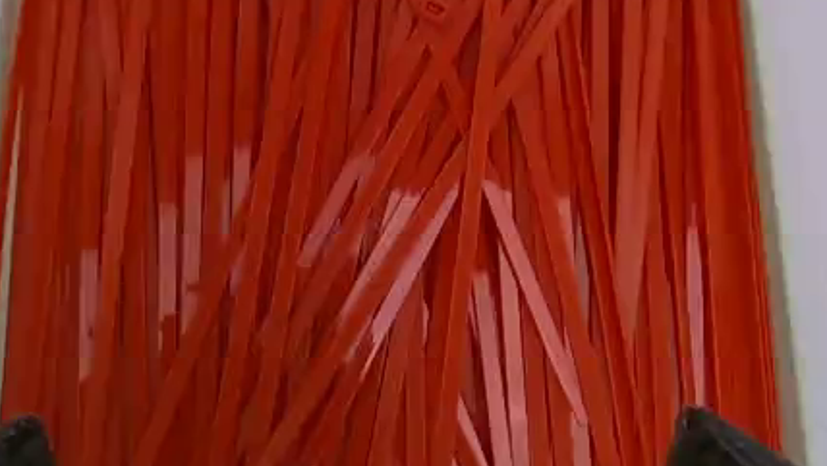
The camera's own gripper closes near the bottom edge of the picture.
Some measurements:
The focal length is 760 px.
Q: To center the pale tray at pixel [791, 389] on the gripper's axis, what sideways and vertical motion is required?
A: 14 centimetres to the right, 10 centimetres down.
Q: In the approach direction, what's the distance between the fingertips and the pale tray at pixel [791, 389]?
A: 12 centimetres.
